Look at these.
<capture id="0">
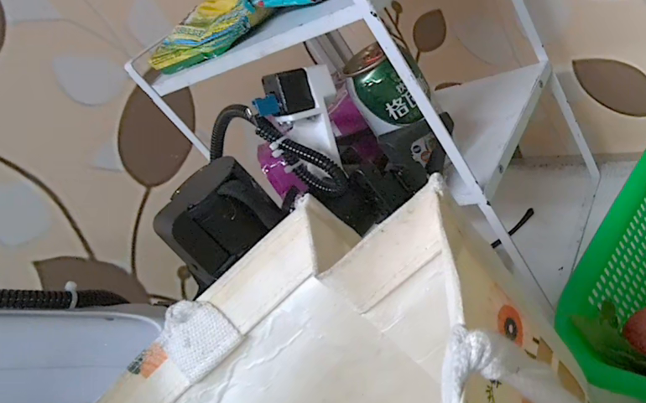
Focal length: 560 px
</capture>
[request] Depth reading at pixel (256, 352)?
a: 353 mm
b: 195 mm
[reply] a
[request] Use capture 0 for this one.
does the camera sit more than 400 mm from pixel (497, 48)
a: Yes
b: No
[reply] a
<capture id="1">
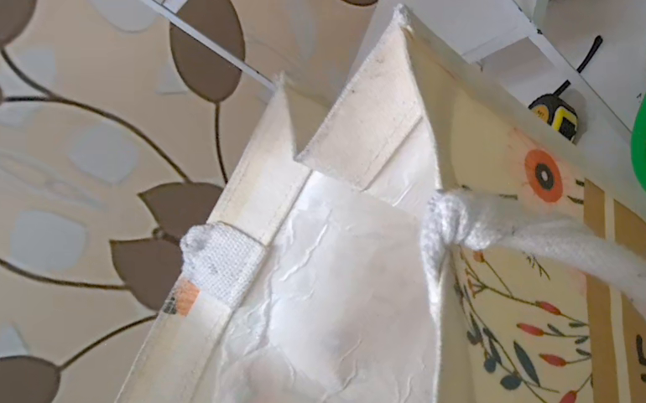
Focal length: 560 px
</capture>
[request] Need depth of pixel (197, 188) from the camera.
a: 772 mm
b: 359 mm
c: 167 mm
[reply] a
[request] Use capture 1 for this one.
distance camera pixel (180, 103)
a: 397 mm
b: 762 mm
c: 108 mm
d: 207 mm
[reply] b
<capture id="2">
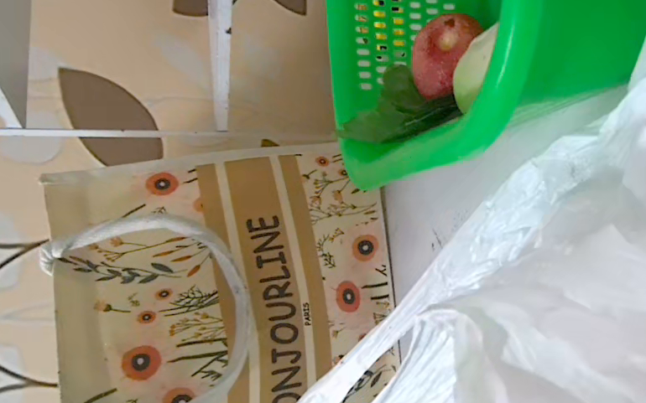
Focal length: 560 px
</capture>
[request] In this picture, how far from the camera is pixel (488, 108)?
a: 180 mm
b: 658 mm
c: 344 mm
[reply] a
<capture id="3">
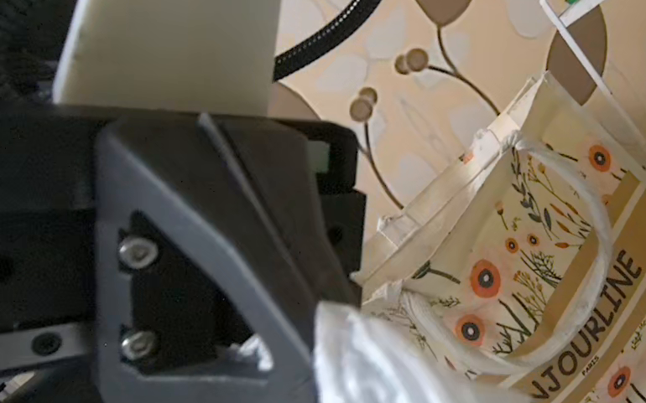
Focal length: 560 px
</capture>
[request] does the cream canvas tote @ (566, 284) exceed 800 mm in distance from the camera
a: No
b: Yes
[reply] a
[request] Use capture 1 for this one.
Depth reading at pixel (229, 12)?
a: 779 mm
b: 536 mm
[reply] a
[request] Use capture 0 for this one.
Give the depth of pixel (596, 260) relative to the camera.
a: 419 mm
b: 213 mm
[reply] a
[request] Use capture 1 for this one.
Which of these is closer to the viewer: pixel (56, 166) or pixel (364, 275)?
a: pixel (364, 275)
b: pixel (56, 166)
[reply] a
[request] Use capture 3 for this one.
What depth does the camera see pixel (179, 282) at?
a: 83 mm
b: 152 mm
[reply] b
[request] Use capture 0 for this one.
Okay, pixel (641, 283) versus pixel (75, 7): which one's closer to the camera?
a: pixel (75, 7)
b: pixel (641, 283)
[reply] b
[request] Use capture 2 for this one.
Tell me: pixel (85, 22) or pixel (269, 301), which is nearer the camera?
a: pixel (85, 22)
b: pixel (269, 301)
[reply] b
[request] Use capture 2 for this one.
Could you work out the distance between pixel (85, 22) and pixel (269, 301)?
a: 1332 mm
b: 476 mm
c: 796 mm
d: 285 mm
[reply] b
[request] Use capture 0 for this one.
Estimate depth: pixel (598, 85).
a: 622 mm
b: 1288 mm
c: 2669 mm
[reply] a
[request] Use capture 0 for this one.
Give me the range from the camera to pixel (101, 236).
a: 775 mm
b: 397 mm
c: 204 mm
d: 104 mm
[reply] a
